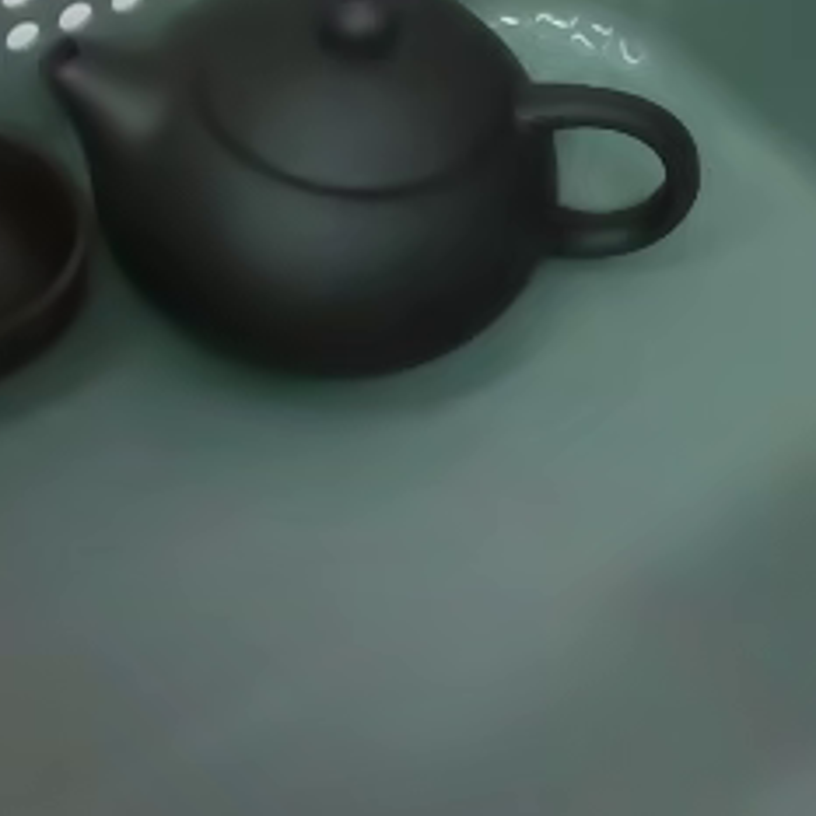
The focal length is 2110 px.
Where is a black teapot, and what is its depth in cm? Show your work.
Pixel: (355, 201)
Endpoints: (116, 244), (584, 88)
Span in pixels = √((584 − 116)² + (244 − 88)²) = 493 px
Real span ≈ 8.7 cm
Distance from the camera = focal length × real span ÷ span in pixels = 2110 × 8.7 ÷ 493 = 37.2 cm
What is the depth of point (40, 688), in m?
0.334
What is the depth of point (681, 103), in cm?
44.0
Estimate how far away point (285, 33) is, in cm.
36.2
